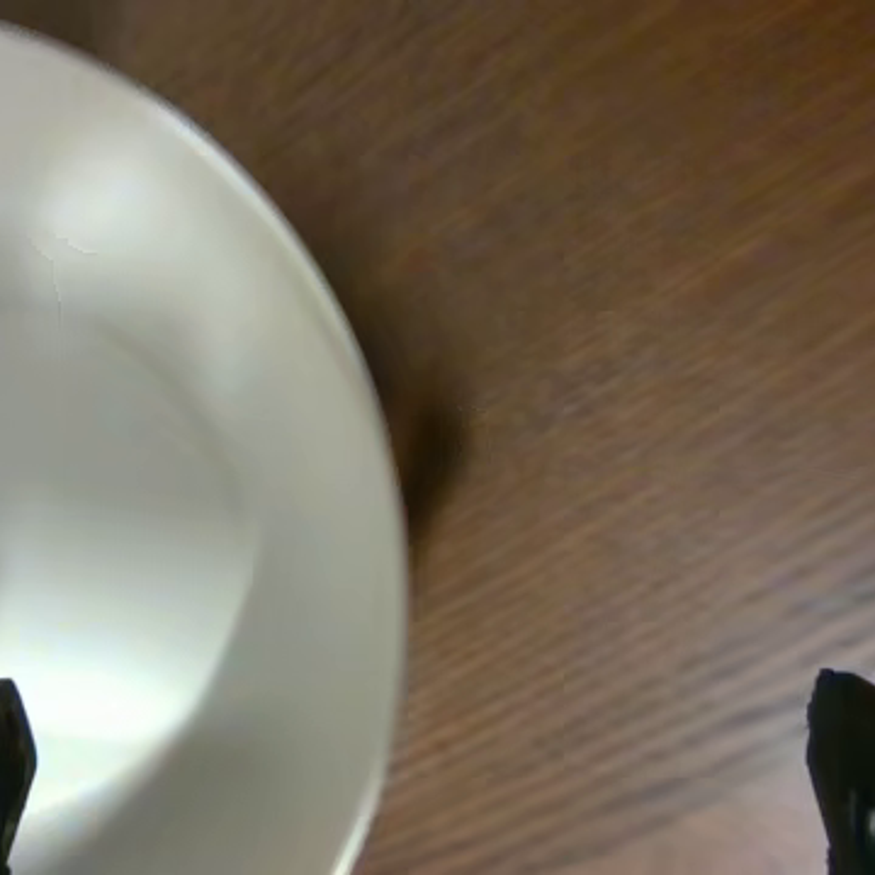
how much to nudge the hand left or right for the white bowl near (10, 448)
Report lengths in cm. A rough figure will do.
Left by 9 centimetres.

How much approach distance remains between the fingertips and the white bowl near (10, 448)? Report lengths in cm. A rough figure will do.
10 centimetres.

